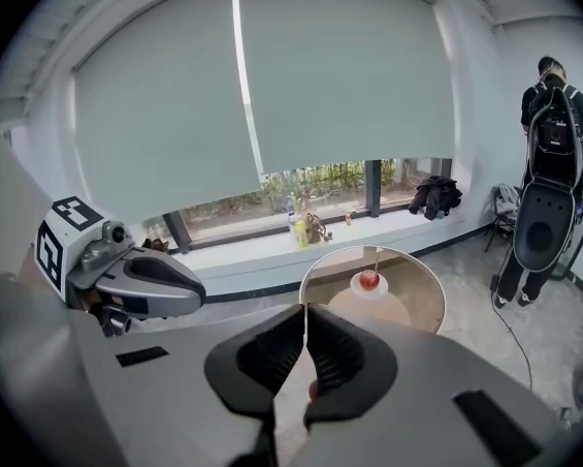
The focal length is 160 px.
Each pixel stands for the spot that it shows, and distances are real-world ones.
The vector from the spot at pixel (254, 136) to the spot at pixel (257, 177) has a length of 270 mm.
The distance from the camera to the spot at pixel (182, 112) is 772 mm.
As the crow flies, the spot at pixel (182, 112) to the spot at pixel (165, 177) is 478 mm.
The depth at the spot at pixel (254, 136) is 909 mm.
